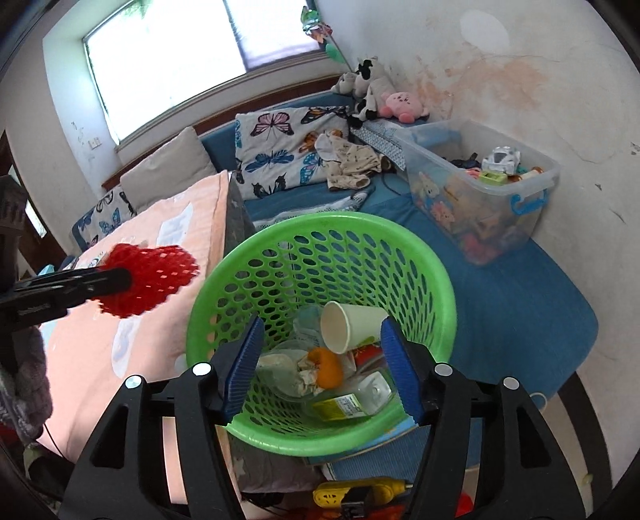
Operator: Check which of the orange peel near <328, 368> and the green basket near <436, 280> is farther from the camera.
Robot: The orange peel.
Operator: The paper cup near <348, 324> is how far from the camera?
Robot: 0.297 m.
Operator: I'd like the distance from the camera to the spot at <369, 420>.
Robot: 0.152 m.
